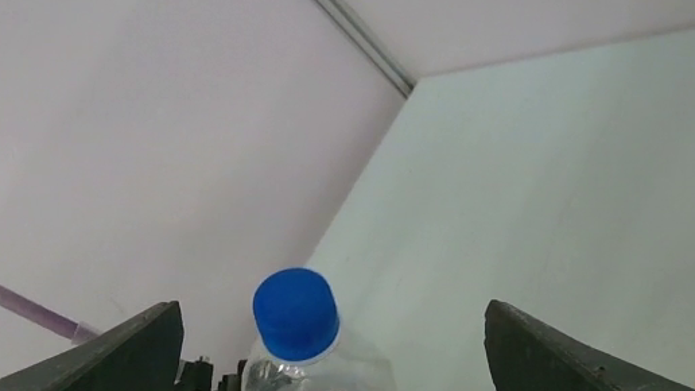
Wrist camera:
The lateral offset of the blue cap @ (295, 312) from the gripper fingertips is 1.3 centimeters to the left.
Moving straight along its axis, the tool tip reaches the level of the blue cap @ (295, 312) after 1.9 centimeters.
